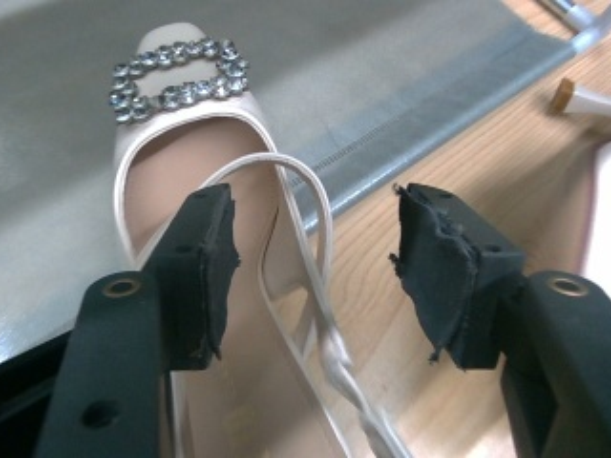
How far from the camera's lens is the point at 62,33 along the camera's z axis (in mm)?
233

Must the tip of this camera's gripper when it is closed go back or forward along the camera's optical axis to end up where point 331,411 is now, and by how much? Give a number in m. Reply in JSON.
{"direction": "forward", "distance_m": 0.068}

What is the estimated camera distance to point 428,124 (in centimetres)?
23.5

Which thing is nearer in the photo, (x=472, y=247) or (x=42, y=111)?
(x=472, y=247)

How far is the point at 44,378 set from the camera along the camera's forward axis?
6.7 centimetres

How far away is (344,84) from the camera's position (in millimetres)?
241

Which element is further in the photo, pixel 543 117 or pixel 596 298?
pixel 543 117

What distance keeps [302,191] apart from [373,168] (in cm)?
4.0

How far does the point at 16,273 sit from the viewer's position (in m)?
0.180

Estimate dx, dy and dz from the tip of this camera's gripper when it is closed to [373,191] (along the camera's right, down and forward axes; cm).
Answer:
(3.4, -1.5, 11.1)

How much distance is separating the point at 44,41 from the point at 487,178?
261 millimetres

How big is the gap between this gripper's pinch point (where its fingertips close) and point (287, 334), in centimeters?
9.0

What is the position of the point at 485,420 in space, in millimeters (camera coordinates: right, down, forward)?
(78, 83, 182)

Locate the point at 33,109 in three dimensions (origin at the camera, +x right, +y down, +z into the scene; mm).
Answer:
(-144, -63, 213)

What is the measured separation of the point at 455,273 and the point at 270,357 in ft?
0.381

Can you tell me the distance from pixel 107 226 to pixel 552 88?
10.61 inches

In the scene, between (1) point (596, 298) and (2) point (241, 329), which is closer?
(1) point (596, 298)

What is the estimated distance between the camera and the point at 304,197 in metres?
0.209

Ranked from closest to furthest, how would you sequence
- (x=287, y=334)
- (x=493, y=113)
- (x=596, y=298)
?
(x=596, y=298), (x=287, y=334), (x=493, y=113)

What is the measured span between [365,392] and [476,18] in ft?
0.806

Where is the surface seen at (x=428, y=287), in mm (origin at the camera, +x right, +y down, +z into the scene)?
(28, 13, 96)

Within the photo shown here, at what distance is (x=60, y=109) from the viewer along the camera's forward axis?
0.215 m

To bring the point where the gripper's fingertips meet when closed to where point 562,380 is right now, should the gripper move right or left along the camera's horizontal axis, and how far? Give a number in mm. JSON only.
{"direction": "right", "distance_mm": 36}

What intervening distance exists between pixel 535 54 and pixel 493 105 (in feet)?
0.186

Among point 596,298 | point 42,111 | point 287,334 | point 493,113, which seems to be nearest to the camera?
point 596,298

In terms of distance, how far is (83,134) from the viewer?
0.210m

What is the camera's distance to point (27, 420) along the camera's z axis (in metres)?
0.061
